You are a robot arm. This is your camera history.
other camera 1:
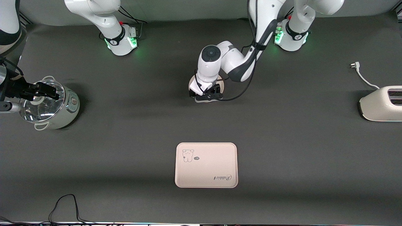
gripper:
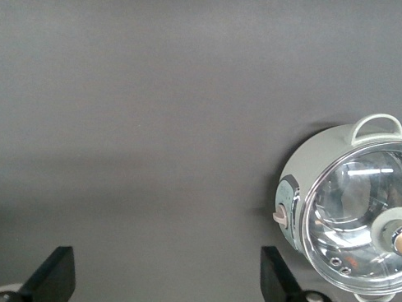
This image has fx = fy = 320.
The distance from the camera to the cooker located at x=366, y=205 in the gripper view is 55.5 cm.
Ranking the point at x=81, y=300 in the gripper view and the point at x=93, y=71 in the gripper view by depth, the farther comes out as the point at x=81, y=300 in the gripper view.
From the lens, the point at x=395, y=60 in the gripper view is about 54.7 cm away.
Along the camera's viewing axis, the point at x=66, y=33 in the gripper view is 50.8 cm out.
